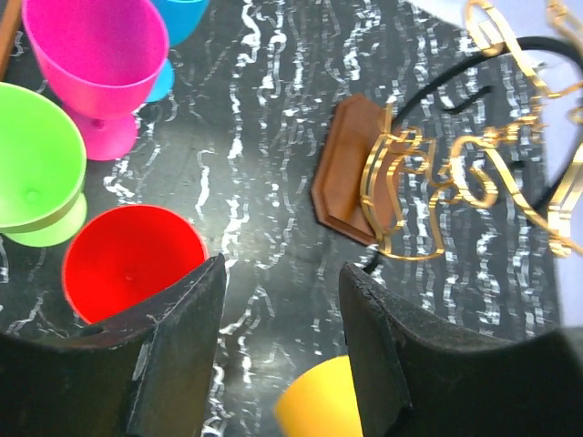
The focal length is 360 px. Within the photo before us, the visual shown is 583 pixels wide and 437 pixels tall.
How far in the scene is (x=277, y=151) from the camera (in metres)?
0.468

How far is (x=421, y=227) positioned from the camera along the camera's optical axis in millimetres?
571

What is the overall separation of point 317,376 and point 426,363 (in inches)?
8.88

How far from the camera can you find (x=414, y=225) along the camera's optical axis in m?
0.564

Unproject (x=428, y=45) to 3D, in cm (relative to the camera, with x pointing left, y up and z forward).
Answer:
(-26.5, 32.3, 65.3)

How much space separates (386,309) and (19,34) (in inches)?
17.31

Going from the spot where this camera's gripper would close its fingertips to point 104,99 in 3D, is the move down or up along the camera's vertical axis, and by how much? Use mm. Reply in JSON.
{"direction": "up", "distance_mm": 102}

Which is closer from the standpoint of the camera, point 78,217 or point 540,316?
point 78,217

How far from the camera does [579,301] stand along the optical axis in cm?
72.0

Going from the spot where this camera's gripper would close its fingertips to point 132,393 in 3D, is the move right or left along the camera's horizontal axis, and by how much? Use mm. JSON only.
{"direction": "left", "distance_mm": 25}

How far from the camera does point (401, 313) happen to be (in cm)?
8.7

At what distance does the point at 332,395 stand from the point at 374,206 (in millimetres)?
310

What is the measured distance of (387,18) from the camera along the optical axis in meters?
0.612

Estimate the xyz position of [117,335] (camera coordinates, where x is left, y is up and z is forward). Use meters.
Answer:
(0.033, -0.022, 0.069)

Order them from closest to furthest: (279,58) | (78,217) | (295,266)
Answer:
(78,217) → (295,266) → (279,58)

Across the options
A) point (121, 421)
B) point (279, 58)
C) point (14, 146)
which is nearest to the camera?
point (121, 421)

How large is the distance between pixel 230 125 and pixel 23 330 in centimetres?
30.2

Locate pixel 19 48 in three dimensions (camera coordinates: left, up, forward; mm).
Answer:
(261, 170, 347)

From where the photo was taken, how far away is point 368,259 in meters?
0.511

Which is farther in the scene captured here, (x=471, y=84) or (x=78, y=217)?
(x=471, y=84)

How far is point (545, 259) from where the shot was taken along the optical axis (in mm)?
726

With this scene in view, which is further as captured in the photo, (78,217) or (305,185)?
(305,185)

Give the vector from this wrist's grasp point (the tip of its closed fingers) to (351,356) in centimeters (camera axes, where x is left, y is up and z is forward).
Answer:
(-2.4, -2.6, -3.0)

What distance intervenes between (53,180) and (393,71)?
53.1 centimetres

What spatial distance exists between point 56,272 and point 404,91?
566mm

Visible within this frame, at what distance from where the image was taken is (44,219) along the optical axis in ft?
0.672

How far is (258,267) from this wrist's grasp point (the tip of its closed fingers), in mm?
286
